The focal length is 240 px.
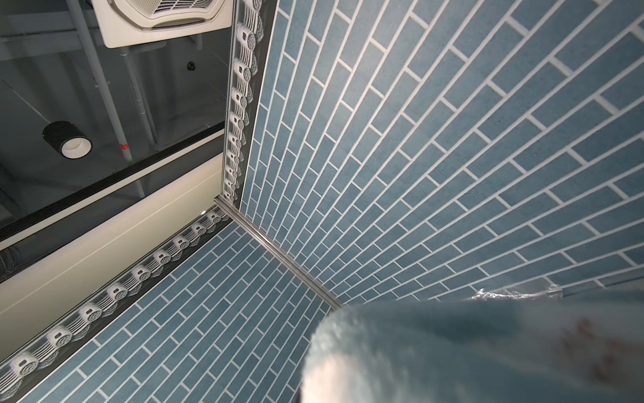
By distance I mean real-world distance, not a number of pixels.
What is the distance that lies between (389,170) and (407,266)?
0.980ft

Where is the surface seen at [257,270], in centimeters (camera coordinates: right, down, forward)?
(-26.8, 26.8, 98.9)

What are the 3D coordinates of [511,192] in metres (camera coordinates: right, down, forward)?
(0.363, -0.016, 0.456)

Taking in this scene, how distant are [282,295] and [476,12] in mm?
961

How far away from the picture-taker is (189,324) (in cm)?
81.3

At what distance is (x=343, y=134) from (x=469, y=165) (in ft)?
0.896

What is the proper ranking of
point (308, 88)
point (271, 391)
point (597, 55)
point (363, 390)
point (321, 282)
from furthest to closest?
point (321, 282) → point (271, 391) → point (308, 88) → point (597, 55) → point (363, 390)

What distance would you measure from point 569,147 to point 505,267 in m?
0.278

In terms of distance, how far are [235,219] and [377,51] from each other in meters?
0.842

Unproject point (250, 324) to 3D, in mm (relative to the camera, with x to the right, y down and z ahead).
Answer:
(-265, 426, 885)

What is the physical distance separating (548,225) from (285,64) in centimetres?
62.0

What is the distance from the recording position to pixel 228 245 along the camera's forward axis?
995mm

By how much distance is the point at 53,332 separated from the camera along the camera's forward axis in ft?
2.221

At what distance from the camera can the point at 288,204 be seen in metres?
0.843

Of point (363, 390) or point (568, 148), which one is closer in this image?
point (363, 390)

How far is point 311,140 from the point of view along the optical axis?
25.01 inches

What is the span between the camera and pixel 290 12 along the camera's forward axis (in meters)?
0.487

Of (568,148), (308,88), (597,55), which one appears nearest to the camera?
(597,55)

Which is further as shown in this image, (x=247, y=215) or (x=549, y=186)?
(x=247, y=215)

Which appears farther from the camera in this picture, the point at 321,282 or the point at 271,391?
the point at 321,282

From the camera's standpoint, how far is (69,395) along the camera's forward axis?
0.632 metres

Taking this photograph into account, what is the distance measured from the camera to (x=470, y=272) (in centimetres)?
60.3

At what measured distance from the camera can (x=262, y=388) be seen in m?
0.804
